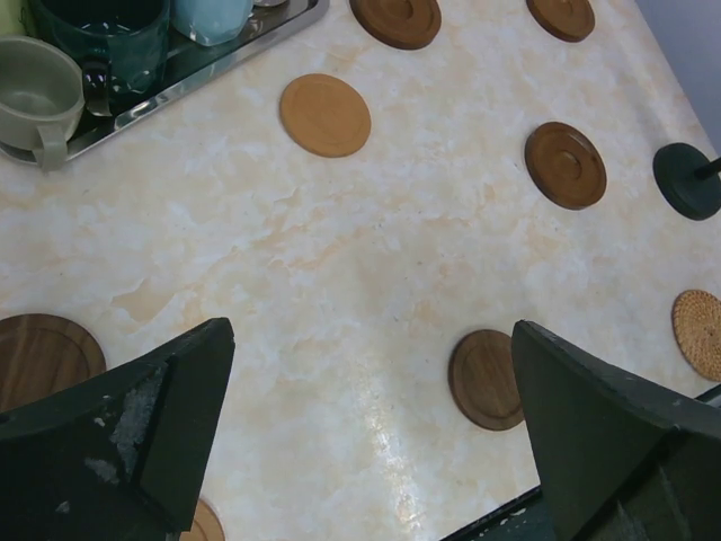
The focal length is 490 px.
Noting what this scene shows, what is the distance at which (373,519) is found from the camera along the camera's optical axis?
0.369m

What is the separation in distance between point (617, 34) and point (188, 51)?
612 mm

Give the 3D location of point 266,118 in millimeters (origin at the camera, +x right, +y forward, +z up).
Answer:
(-87, 448, 139)

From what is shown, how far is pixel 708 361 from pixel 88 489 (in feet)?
2.131

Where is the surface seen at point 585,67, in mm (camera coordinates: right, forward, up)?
(303, 646, 274)

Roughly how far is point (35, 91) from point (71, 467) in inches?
15.14

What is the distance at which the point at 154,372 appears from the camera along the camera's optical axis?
0.099 m

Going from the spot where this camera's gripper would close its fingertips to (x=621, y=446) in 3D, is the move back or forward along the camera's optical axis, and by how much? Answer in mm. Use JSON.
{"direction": "back", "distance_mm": 66}

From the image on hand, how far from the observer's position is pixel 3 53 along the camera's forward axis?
1.075 feet

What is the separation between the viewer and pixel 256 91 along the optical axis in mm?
454

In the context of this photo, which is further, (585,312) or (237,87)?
(585,312)

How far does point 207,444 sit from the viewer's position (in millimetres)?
128

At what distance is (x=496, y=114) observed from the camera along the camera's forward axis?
21.91 inches

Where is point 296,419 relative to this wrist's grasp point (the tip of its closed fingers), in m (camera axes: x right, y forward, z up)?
(-0.051, 0.224, -0.095)

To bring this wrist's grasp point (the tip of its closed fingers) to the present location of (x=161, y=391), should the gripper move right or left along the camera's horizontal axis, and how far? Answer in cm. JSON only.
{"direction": "left", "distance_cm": 4.3}

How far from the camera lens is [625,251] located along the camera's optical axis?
55.8 cm

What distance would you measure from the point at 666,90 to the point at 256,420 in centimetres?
72.5

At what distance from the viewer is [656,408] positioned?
8.0 cm

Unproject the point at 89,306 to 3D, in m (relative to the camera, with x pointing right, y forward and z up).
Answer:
(-0.194, 0.349, -0.025)

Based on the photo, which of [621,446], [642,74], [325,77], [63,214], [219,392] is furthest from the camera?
[642,74]

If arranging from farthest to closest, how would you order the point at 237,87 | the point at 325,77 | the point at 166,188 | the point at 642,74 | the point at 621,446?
the point at 642,74 → the point at 325,77 → the point at 237,87 → the point at 166,188 → the point at 621,446

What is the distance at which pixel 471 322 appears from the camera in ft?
1.493

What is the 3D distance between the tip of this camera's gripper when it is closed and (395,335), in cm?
27.9

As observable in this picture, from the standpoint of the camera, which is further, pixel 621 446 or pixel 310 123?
pixel 310 123

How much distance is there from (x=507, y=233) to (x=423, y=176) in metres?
0.107

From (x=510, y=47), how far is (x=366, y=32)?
19.8cm

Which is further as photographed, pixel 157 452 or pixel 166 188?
pixel 166 188
